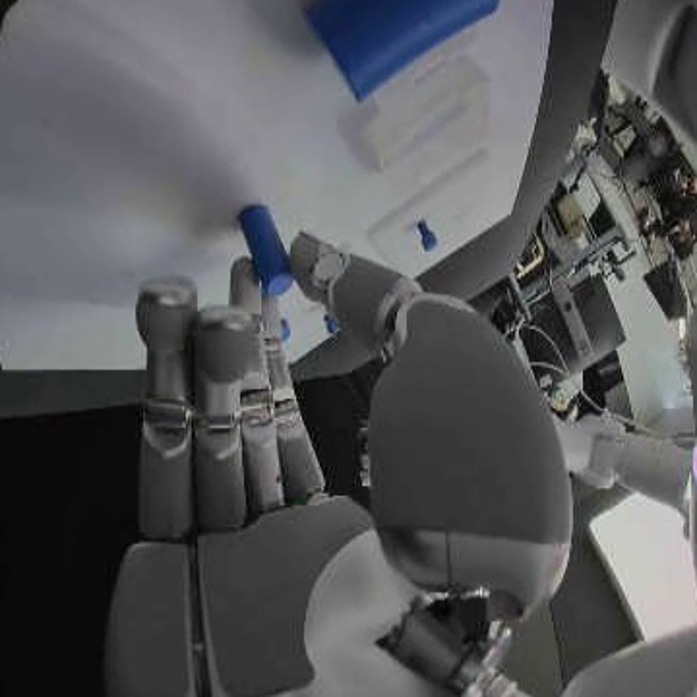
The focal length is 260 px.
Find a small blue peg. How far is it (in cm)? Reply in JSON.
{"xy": [264, 248], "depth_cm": 11.6}
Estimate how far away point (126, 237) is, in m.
0.105
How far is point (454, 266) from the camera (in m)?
0.376
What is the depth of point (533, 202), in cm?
27.5
